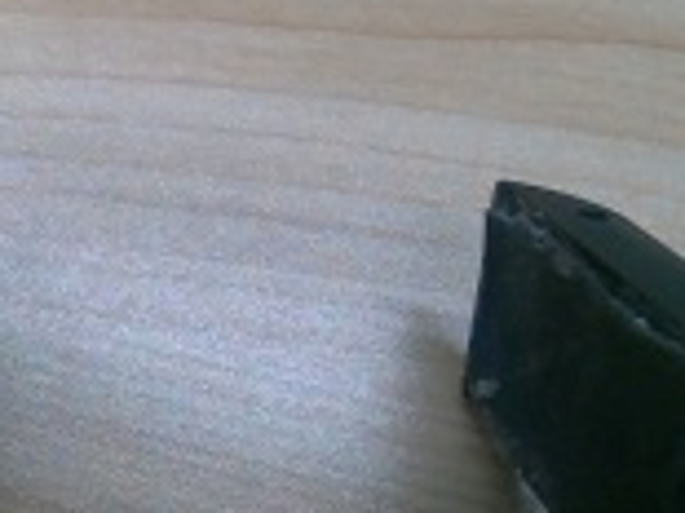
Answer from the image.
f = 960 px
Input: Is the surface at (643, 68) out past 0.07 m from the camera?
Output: yes
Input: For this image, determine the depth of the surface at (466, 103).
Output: 0.131 m
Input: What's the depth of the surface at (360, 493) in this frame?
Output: 0.105 m
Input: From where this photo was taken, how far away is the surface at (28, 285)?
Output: 0.106 m
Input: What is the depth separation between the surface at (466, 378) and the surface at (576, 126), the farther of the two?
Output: 0.022 m
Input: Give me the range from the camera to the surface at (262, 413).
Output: 0.106 m
